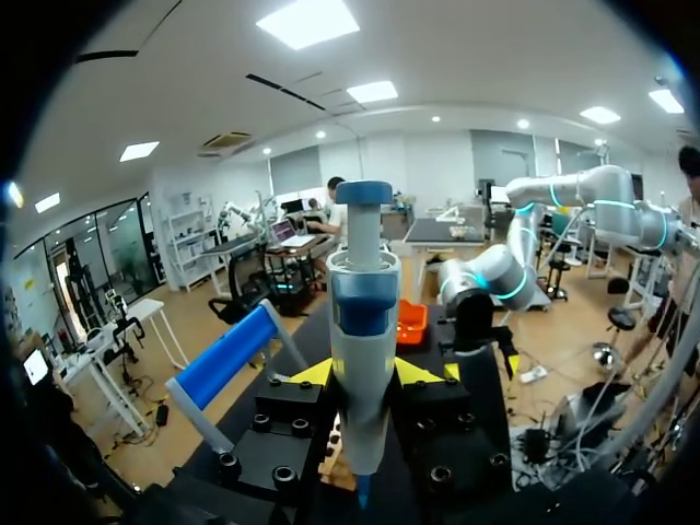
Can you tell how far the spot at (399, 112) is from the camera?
~3.22 m.
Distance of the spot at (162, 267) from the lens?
~4.05 m.
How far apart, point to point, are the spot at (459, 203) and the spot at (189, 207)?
~5.90 m.
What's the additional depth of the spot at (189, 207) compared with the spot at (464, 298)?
~3.32 m.
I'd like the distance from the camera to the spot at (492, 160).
~4.30 m.
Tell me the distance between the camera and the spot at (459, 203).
~4.82 m.
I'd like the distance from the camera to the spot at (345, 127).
~3.98 m.
